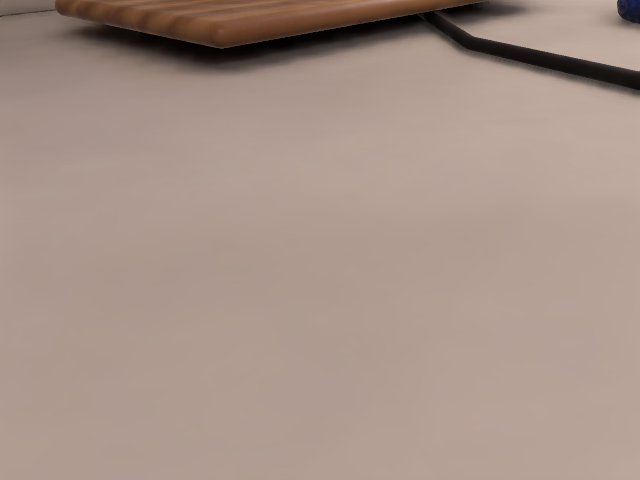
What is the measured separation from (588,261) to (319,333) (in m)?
0.085

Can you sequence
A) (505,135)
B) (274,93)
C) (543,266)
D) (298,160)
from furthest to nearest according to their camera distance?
1. (274,93)
2. (505,135)
3. (298,160)
4. (543,266)

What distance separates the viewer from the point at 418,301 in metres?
0.163

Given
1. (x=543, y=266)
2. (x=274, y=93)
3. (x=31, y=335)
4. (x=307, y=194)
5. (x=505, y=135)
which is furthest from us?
(x=274, y=93)

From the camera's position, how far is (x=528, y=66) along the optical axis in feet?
1.338

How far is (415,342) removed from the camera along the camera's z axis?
0.485 feet

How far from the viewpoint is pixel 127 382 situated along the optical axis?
138 mm

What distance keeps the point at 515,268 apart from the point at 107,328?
0.374 feet

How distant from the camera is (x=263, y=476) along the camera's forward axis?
0.372 feet

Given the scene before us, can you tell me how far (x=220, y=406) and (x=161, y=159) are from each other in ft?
0.530

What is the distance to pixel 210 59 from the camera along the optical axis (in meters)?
0.458

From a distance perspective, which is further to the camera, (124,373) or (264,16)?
(264,16)

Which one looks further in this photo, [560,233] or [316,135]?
[316,135]

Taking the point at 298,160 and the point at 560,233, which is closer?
the point at 560,233

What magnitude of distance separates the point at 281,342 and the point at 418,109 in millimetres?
209

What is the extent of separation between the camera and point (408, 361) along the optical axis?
0.142 m

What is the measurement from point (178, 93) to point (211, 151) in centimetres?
11.3

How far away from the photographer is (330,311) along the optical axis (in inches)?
6.31

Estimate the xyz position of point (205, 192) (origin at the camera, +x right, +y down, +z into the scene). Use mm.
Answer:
(-44, -18, 233)

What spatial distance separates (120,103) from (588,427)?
309 millimetres

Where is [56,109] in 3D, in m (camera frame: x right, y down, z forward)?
(-0.149, -0.074, 0.345)

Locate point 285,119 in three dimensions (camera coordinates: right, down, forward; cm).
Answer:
(-1.8, -6.2, 31.5)

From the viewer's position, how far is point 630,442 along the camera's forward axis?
4.65 inches
